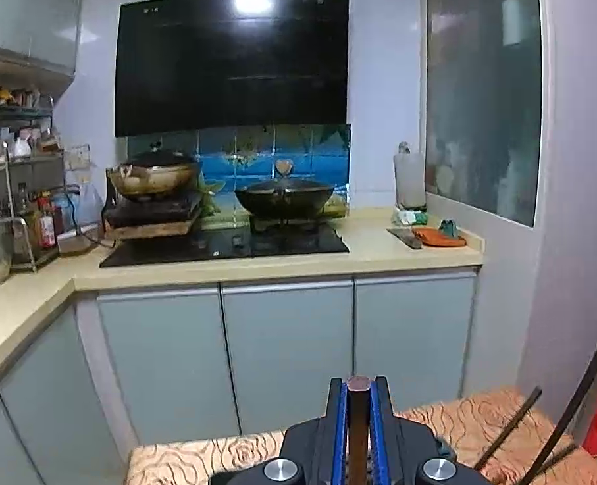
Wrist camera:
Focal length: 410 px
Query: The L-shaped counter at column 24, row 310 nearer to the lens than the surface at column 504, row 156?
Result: yep
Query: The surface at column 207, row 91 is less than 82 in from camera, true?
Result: yep
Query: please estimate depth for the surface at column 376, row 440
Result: Around 8.7 cm.
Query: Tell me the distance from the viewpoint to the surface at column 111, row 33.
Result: 135.4 cm.
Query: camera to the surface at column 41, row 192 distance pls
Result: Roughly 126.1 cm.
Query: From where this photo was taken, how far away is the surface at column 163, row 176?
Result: Looks like 117.3 cm.
